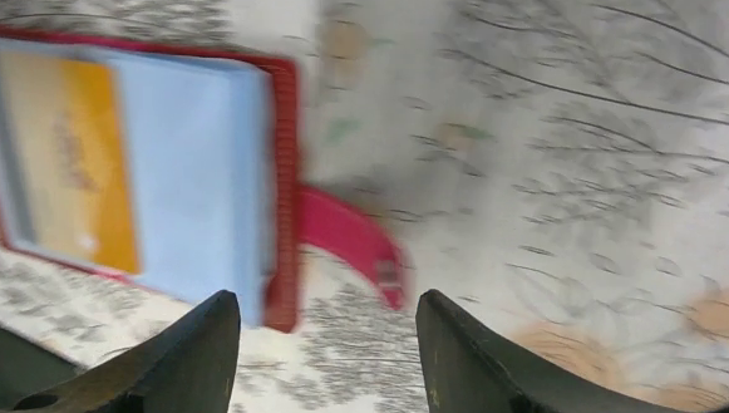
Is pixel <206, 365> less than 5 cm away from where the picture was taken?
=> no
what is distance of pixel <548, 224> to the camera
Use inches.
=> 6 in
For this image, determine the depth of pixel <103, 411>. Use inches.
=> 3 in
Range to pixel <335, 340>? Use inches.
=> 8 in
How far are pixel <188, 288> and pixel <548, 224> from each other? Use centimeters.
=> 13 cm
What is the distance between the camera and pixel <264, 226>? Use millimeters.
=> 185 mm
